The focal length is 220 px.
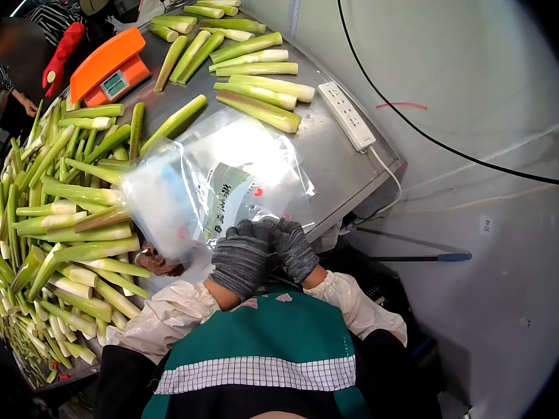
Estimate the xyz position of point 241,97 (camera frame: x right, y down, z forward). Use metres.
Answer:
(-0.093, -0.289, 0.492)

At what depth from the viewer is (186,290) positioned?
0.865ft

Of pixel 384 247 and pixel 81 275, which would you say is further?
pixel 384 247

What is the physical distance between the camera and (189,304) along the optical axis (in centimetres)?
25.1

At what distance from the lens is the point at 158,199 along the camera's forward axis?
39.9 centimetres

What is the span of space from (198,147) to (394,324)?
0.549 meters

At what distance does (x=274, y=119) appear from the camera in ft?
1.582

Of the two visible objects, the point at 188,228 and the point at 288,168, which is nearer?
the point at 188,228

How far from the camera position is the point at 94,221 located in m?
0.331

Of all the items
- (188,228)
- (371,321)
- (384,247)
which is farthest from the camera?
(384,247)

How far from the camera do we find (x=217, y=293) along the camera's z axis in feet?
0.887

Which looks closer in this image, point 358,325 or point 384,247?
point 358,325

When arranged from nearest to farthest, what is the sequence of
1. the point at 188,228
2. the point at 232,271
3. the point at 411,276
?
1. the point at 232,271
2. the point at 188,228
3. the point at 411,276

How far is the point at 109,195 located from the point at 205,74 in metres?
0.435

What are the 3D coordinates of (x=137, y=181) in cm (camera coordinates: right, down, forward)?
(-29.9, -6.0, 38.0)

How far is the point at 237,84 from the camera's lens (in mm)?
502

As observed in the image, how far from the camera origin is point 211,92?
51.1 cm

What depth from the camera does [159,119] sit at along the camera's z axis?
498 mm

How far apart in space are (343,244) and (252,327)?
1.213 metres

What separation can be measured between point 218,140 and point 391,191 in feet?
1.851

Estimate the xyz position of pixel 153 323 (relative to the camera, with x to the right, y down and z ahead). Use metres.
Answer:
(-0.175, 0.161, 0.232)

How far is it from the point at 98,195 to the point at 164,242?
0.200 metres

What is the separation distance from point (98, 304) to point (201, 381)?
0.434 m
